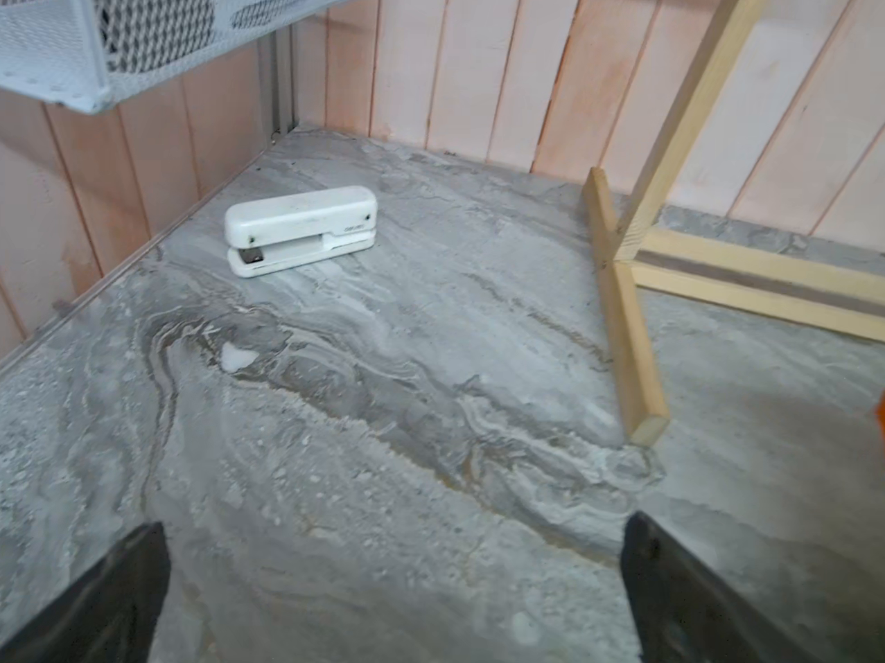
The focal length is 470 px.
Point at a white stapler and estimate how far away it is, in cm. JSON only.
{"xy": [281, 232], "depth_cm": 30.2}
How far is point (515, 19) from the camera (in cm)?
41.8
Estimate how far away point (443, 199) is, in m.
0.41
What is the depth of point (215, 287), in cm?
29.8
